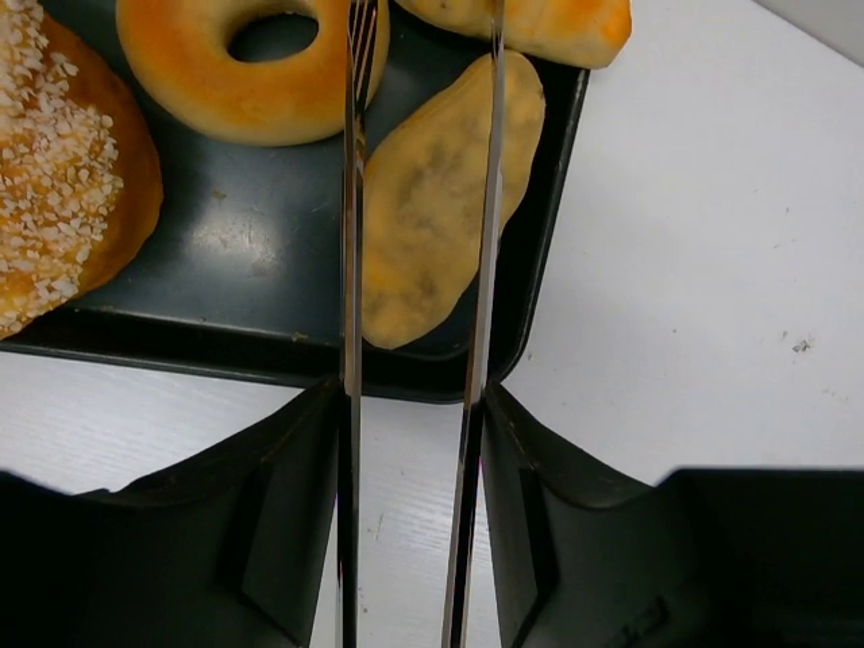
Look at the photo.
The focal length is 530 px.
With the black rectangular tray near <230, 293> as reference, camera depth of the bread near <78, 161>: closer.
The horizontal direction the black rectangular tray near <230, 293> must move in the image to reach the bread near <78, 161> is left.
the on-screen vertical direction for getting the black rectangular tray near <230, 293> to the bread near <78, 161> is up
